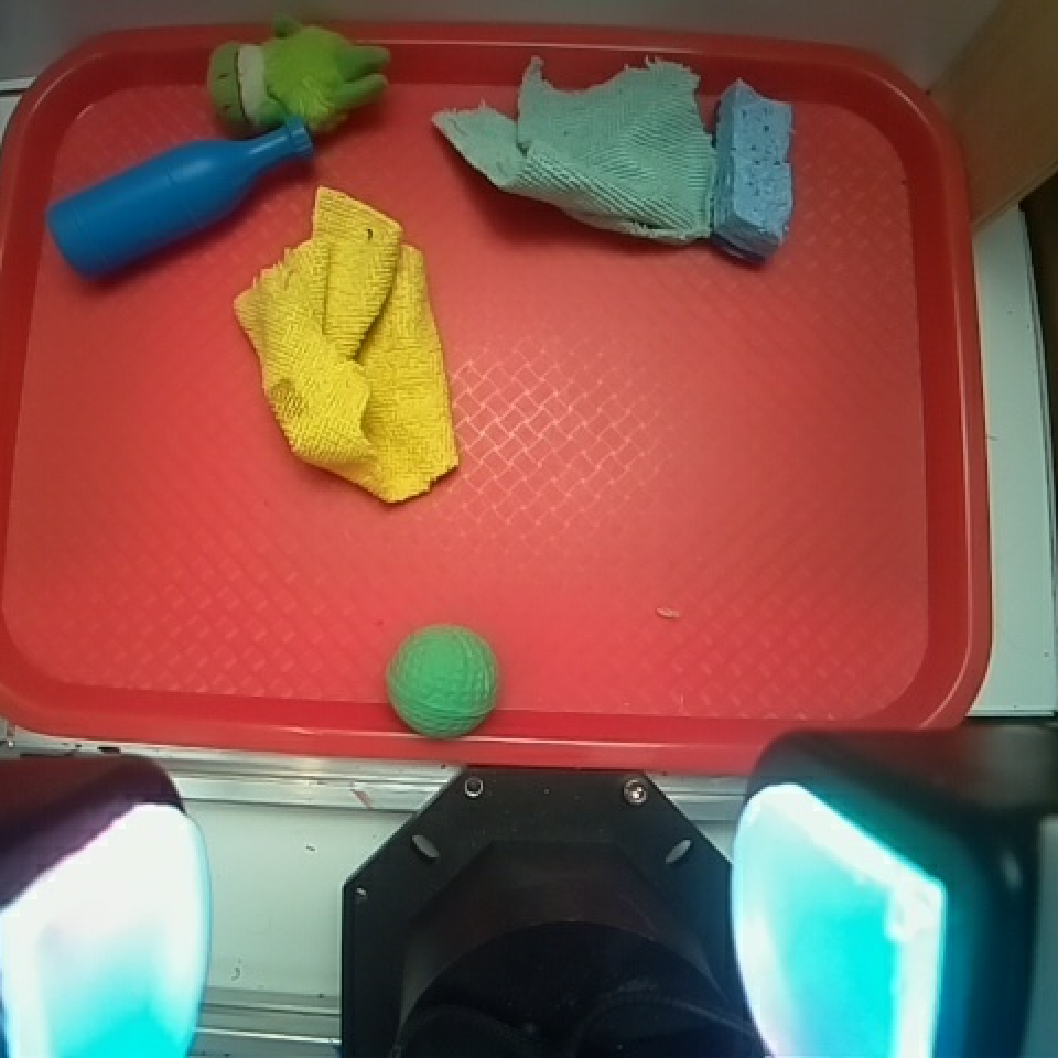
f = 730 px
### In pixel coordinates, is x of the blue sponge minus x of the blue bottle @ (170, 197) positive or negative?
positive

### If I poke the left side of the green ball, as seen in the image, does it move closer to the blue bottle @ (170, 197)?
no

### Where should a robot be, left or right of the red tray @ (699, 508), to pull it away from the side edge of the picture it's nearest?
left

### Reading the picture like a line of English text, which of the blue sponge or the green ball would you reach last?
the blue sponge

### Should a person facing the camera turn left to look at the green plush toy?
no

